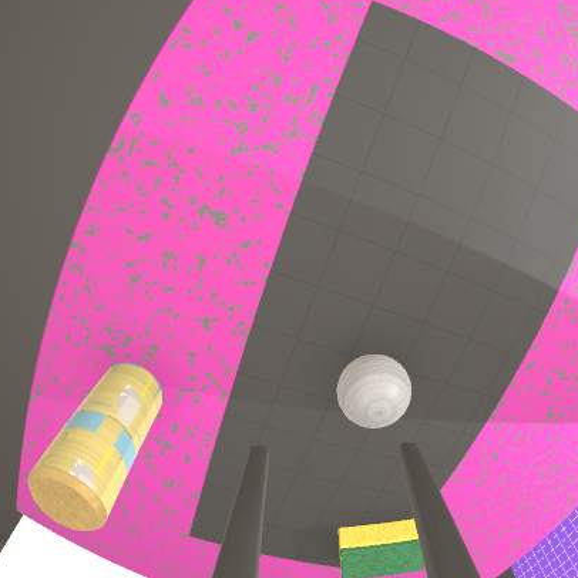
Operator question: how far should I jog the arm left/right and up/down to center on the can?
left 13.5 cm, down 5.1 cm

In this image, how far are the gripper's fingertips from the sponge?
roughly 27.2 cm

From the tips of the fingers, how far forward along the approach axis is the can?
roughly 4.5 cm

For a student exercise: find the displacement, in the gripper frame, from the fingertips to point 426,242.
right 7.3 cm, up 4.0 cm, forward 15.5 cm

